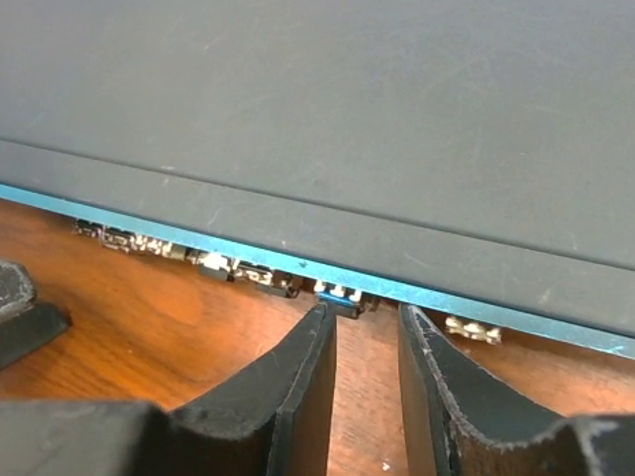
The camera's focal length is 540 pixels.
Of the spot at (396, 272) and the spot at (233, 339), which lies nearer to the camera? Tell me briefly.
The spot at (396, 272) is in front.
Compute the depth of the spot at (325, 177) in camera coordinates. Use cm. Tell me briefly.
About 15.5 cm.
Please tell me the depth of the spot at (631, 207) as seen from the camera. Use cm. Tell me briefly.
Looks like 12.3 cm.
Pick the farther one: the spot at (41, 342) or the spot at (271, 168). Tell me briefly.
My answer is the spot at (41, 342).
